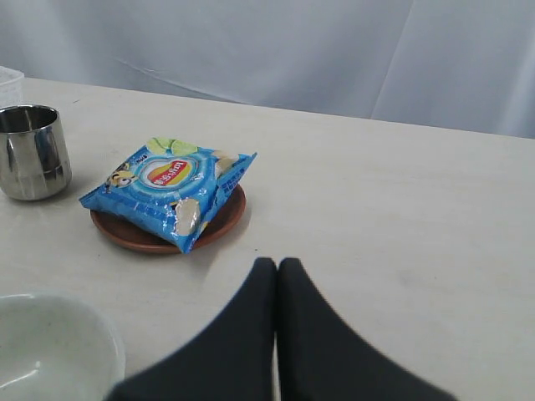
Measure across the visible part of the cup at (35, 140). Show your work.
Physical size ≈ 10.5 cm
Endpoints: (35, 104), (35, 200)
Apparent size = 200 − 104 = 96 px
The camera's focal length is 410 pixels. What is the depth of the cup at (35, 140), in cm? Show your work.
Distance from the camera = focal length × physical size / apparent size = 410 × 10.5 / 96 = 44.8 cm
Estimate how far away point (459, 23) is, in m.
0.793
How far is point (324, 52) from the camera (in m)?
0.846
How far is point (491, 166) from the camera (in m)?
0.590
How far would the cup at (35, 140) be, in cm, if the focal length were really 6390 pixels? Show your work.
Distance from the camera = focal length × physical size / apparent size = 6390 × 10.5 / 96 = 698.9 cm
